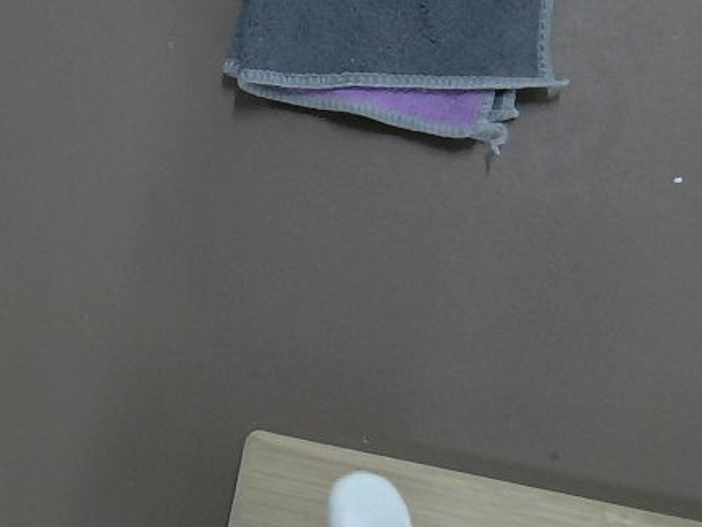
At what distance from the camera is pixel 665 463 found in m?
0.297

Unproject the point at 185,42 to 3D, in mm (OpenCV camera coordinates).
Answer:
(-73, -97, 330)

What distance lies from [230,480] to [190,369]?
49 mm

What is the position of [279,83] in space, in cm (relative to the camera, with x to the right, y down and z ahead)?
(-3.0, -7.5, 31.5)

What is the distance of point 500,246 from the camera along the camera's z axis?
12.30 inches

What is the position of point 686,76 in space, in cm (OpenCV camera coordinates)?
(13.8, -7.7, 31.9)

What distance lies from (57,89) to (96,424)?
148 mm

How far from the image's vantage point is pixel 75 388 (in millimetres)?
310

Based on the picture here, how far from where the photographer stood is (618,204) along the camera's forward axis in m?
0.313

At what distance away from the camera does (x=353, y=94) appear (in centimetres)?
31.6

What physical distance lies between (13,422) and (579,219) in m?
0.252

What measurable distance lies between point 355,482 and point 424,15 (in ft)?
0.737

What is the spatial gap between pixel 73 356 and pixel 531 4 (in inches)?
9.56

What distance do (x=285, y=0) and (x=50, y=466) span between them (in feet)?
0.722

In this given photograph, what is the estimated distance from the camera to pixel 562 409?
0.302 meters

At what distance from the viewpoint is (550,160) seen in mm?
316

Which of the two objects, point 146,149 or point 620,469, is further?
point 146,149

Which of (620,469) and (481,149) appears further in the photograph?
(481,149)

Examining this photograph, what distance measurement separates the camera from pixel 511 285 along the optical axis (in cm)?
31.0

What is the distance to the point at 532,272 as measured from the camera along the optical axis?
1.019 feet
